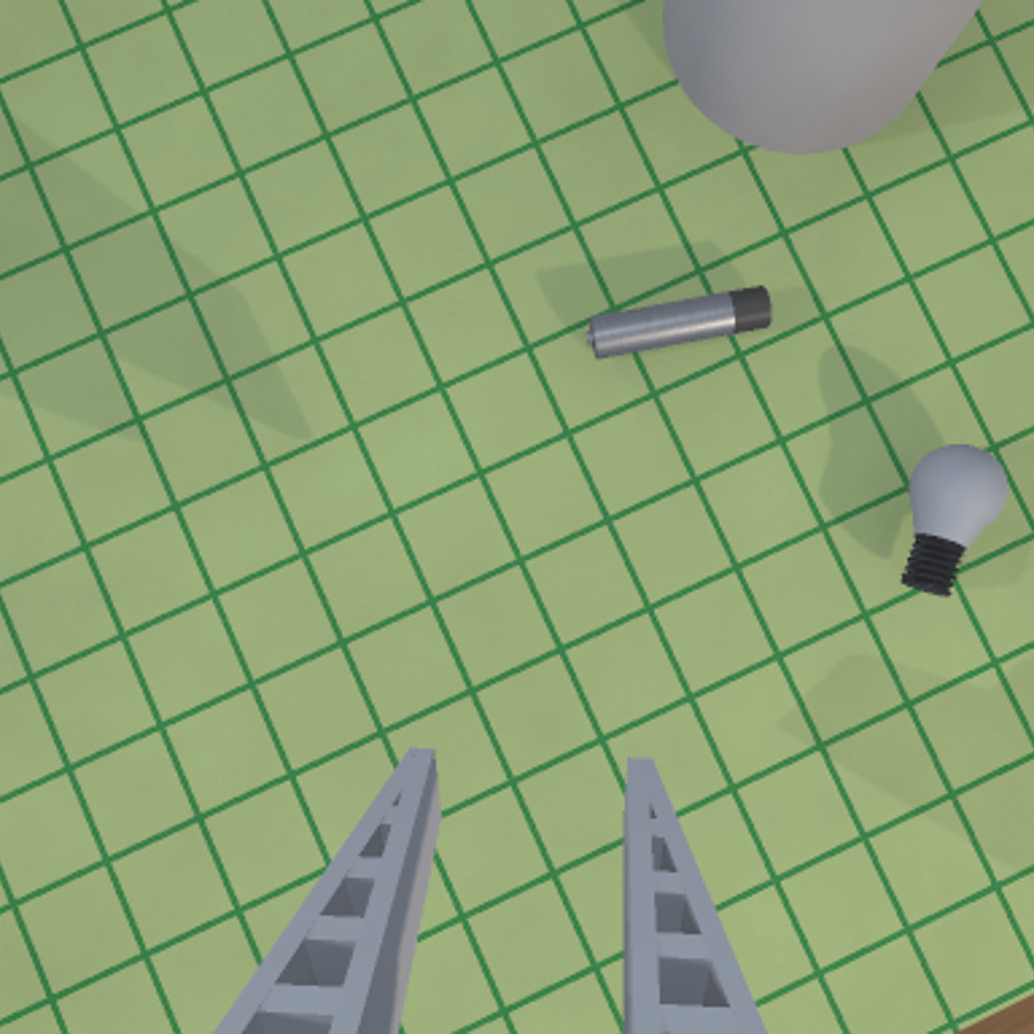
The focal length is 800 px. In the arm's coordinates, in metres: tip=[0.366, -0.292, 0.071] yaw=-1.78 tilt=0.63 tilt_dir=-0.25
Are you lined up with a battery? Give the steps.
Battery: pixel (679, 321)
Where the gripper would land if lowered straight down: (541, 728)
Gap right in the picture ≈ 0.030 m
Gap up in the picture ≈ 0.099 m
Picture right, in the arm's axes = (cos(yaw), sin(yaw)) = (cos(-1.78), sin(-1.78)) = (-0.208, -0.978)
Picture up, in the arm's axes = (-sin(yaw), cos(yaw)) = (0.978, -0.208)
Move = gap right × picture right + gap up × picture up = 0.030 × (-0.208, -0.978) + 0.099 × (0.978, -0.208) = (0.091, -0.050) m
Goal = tip + move = (0.366, -0.292) + (0.091, -0.050) = (0.457, -0.342) m
Distance to move = √(0.091² + (-0.050)²) = 0.104 m
Lined up (within 0.02 m)? 0.104 ≥ 0.02, so no
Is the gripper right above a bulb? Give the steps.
Bulb: pixel (951, 512)
Where the gripper would land if lowered straight down: (541, 728)
Gap right in the picture ≈ 0.093 m
Gap up in the picture ≈ 0.055 m
Picture right, in the arm's axes = (cos(yaw), sin(yaw)) = (cos(-1.78), sin(-1.78)) = (-0.208, -0.978)
Picture up, in the arm's axes = (-sin(yaw), cos(yaw)) = (0.978, -0.208)
Move = gap right × picture right + gap up × picture up = 0.093 × (-0.208, -0.978) + 0.055 × (0.978, -0.208) = (0.034, -0.102) m
Goal = tip + move = (0.366, -0.292) + (0.034, -0.102) = (0.400, -0.394) m
Distance to move = √(0.034² + (-0.102)²) = 0.108 m
Lined up (within 0.02 m)? 0.108 ≥ 0.02, so no
